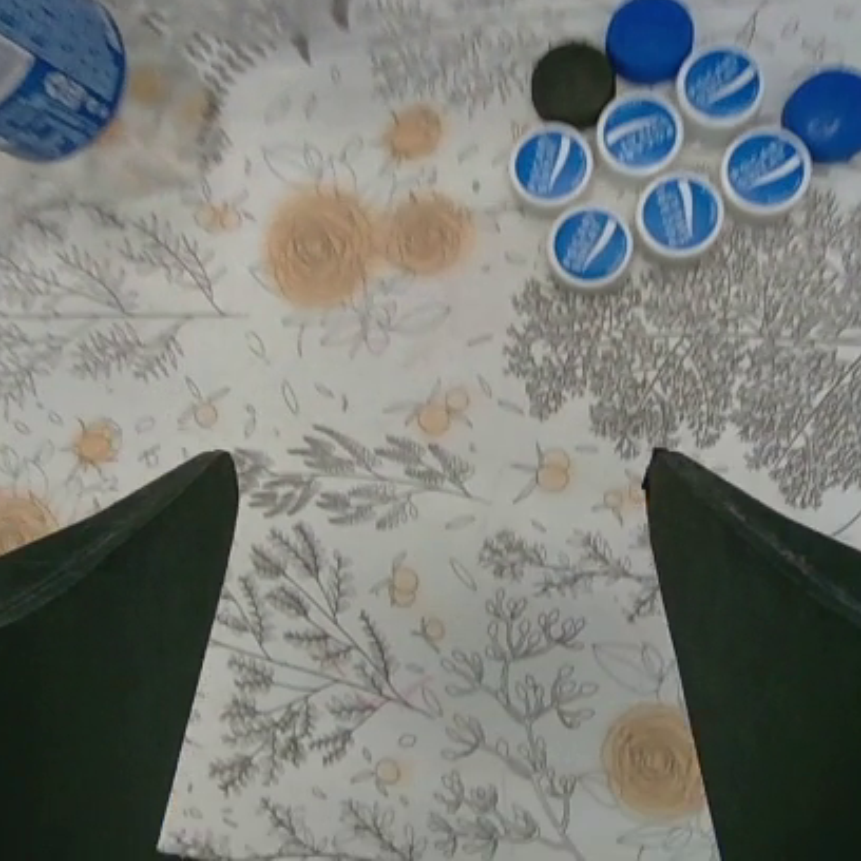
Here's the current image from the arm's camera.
Operator: Cropping away the upper part of the picture bit by bit, which of the blue cap at (651, 32) or the blue-topped bottle cap at (680, 216) is the last to remain?
Robot: the blue-topped bottle cap
Operator: Scanning the photo from top to bottom, do you reach the blue-topped bottle cap at (680, 216) before the blue cap at (651, 32)?
Robot: no
